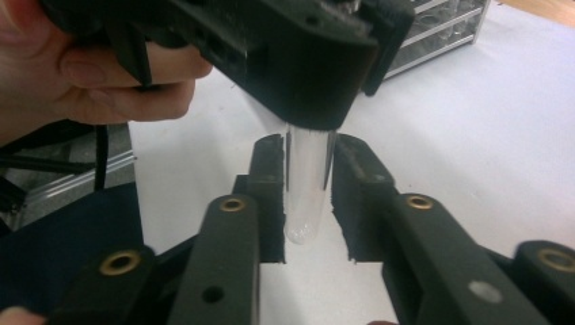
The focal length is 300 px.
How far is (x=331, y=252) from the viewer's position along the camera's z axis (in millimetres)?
210

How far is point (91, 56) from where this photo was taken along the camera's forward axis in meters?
0.12

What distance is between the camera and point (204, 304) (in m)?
0.05

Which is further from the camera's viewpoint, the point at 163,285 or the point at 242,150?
the point at 242,150

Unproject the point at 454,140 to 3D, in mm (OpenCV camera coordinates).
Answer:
(146, -19, 255)

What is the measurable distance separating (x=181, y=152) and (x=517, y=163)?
0.977ft

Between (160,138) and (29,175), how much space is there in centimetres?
134.0

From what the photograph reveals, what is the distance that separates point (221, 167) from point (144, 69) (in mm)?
179

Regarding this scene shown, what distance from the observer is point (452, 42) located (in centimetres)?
32.4

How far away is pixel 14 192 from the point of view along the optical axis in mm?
1114

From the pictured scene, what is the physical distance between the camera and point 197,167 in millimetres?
282

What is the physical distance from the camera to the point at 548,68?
0.29 m

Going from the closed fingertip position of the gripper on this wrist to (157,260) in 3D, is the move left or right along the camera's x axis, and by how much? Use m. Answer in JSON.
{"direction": "left", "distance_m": 0.036}

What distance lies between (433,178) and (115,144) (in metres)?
1.34

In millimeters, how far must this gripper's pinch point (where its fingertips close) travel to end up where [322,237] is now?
117

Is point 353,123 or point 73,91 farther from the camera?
point 353,123

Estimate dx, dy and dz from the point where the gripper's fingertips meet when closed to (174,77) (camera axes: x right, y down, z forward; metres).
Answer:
(-0.061, -0.046, 0.023)

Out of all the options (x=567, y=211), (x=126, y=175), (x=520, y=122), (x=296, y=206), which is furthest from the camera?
(x=126, y=175)

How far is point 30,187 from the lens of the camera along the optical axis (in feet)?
3.93

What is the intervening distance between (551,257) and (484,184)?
0.19 m

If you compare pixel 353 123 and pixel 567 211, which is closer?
pixel 567 211

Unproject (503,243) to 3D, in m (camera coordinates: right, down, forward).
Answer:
(0.145, 0.054, 0.195)

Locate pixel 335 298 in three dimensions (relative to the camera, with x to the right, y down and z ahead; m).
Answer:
(0.031, 0.088, 0.190)

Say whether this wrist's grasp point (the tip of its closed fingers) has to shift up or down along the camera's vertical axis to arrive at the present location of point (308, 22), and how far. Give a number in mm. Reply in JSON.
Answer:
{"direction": "up", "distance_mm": 32}

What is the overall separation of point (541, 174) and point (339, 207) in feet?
0.73

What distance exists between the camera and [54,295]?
249mm

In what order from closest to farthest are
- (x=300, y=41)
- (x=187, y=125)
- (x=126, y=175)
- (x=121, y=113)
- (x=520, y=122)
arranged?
(x=300, y=41), (x=121, y=113), (x=520, y=122), (x=187, y=125), (x=126, y=175)
